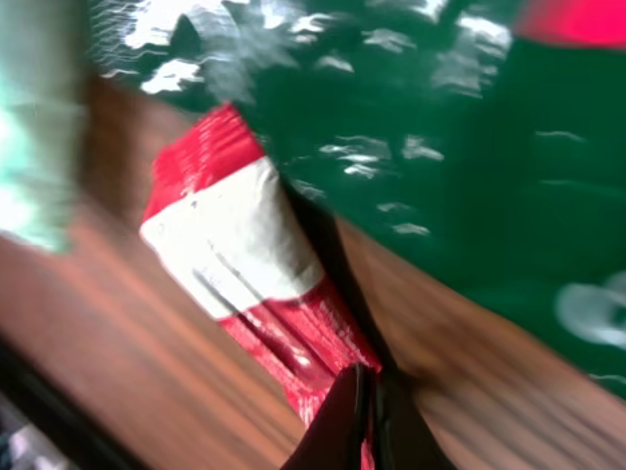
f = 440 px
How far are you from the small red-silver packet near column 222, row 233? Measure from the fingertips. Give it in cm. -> ~4.6 centimeters
